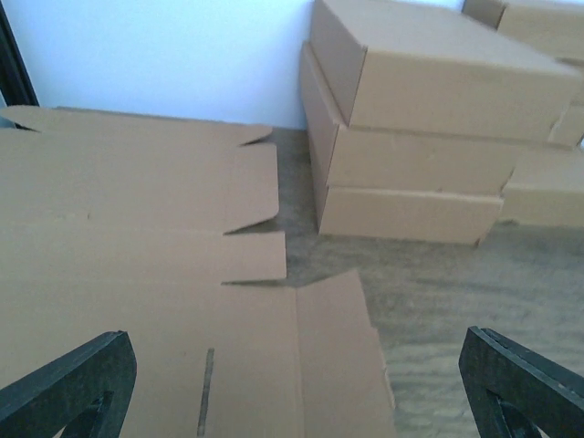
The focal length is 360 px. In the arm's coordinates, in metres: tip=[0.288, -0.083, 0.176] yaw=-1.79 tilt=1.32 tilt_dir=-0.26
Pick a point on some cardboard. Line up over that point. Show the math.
Cardboard: at (544, 191)
Spot straight below the gripper: below the image
Offset right in the image ≈ 0.301 m
Offset up in the image ≈ 0.283 m
Image right, in the arm's axes = (cos(yaw), sin(yaw)) = (cos(-1.79), sin(-1.79)) = (-0.217, -0.976)
Image up, in the arm's axes = (-sin(yaw), cos(yaw)) = (0.976, -0.217)
Move = offset right * image right + offset up * image up = 0.301 * (-0.217, -0.976) + 0.283 * (0.976, -0.217) = (0.211, -0.355) m
Goal = tip + move = (0.288, -0.083) + (0.211, -0.355) = (0.499, -0.438) m
Length of the move = sqrt(0.211^2 + (-0.355)^2) = 0.413 m
Lined up to begin with (within 0.02 m)? 0.413 >= 0.02, so no
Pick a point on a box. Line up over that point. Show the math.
Box: at (404, 67)
Spot straight below the gripper: below the image
Offset right in the image ≈ 0.080 m
Offset up in the image ≈ 0.225 m
Image right, in the arm's axes = (cos(yaw), sin(yaw)) = (cos(-1.79), sin(-1.79)) = (-0.217, -0.976)
Image up, in the arm's axes = (-sin(yaw), cos(yaw)) = (0.976, -0.217)
Move = offset right * image right + offset up * image up = 0.080 * (-0.217, -0.976) + 0.225 * (0.976, -0.217) = (0.202, -0.127) m
Goal = tip + move = (0.288, -0.083) + (0.202, -0.127) = (0.490, -0.210) m
Length of the move = sqrt(0.202^2 + (-0.127)^2) = 0.239 m
Lined up to begin with (within 0.02 m)? 0.239 >= 0.02, so no
